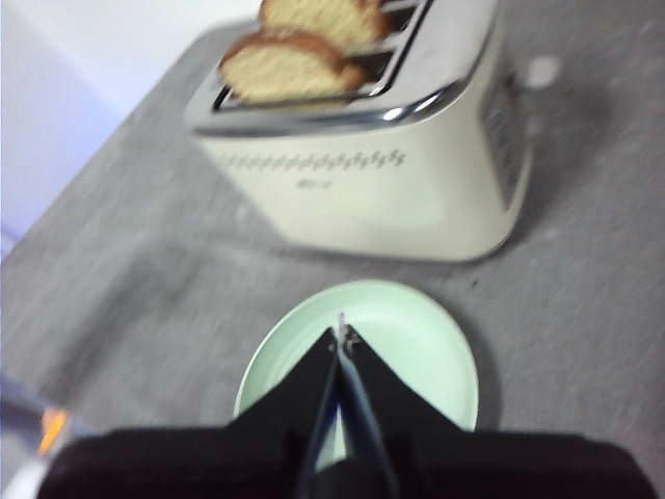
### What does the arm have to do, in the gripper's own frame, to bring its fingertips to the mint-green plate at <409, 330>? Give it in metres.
Right 0.059 metres, then down 0.136 metres, then forward 0.230 metres.

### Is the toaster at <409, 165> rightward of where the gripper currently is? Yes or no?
Yes.

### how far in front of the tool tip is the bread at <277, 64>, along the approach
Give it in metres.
Approximately 0.231 metres.

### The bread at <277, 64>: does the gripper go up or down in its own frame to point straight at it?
Up.

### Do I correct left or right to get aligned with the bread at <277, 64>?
Left.

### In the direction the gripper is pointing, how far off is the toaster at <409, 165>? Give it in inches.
Approximately 7.7 inches.

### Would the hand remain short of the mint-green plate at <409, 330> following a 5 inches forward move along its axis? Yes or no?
Yes.

